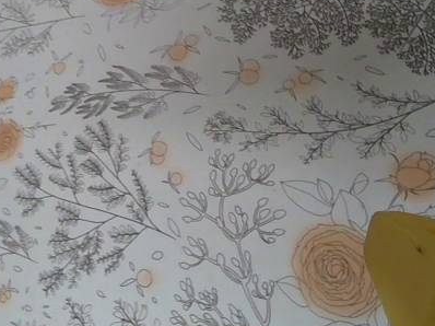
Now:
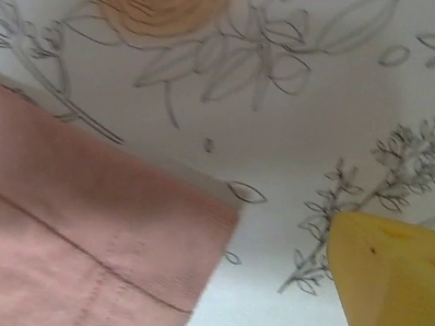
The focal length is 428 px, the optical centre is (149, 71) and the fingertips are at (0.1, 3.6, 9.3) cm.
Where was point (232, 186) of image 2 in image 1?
out of view
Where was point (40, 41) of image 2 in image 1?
[260, 288]
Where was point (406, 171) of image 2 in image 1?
out of view
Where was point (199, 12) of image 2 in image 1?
[357, 307]
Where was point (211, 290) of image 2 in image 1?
out of view
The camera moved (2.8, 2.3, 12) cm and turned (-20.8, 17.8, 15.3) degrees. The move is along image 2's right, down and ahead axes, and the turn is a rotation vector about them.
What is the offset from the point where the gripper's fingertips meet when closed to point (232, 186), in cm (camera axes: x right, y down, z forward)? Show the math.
In image 1: out of view, so can't triangulate
Depth by eye ~ 10.6 cm
Right of the camera = (x - centre x) * depth / focal length = (232 - 149) * 10.6 / 428 = 2.1 cm
Down from the camera = (y - centre y) * depth / focal length = (186 - 71) * 10.6 / 428 = 2.8 cm
From the fingertips = (right, down, depth) - fingertips = (2.1, 2.8, 10.6) - (0.1, 3.6, 9.3) = (2.0, -0.8, 1.3) cm
Between the fingers? maybe
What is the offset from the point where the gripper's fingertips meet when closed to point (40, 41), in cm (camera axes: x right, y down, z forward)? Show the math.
In image 1: (260, 288)
Lens distortion: small
Without the rotation = (260, 288) rotated by (20.8, -17.8, -15.3) degrees = (148, 98)
Disparity in x = 148 - 40 = 108 px
Pixels from centre = 148 - 149 = -1 px
Depth = (focal length * move right - pixels from centre * move ahead) / disparity = (428 * 2.8 - (-1) * 12) / 108 = (1198.4 - (-12)) / 108 = 1210.4 / 108 = 11.2 cm
Right of the camera = (x - centre x) * depth / focal length = (40 - 149) * 11.2 / 428 = -2.9 cm
Down from the camera = (y - centre y) * depth / focal length = (41 - 71) * 11.2 / 428 = -0.8 cm
From the fingertips = (right, down, depth) - fingertips = (-2.9, -0.8, 11.2) - (0.1, 3.6, 9.3) = (-3.0, -4.4, 1.9) cm
Between the fingers? no
